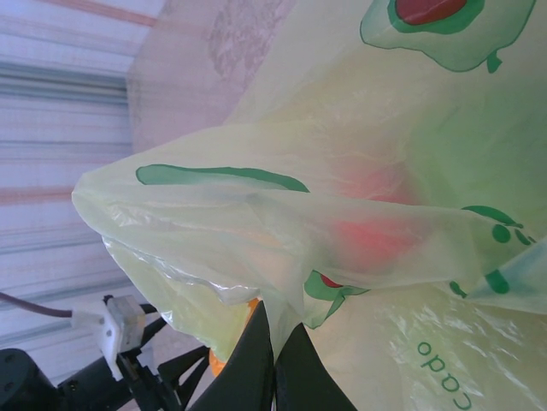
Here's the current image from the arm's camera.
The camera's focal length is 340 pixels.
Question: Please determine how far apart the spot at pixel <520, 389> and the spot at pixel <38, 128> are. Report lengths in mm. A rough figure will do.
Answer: 902 millimetres

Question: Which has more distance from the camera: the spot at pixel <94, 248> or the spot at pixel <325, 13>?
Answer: the spot at pixel <94, 248>

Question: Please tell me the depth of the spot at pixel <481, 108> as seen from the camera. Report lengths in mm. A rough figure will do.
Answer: 169 millimetres

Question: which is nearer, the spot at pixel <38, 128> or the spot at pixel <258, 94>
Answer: the spot at pixel <258, 94>

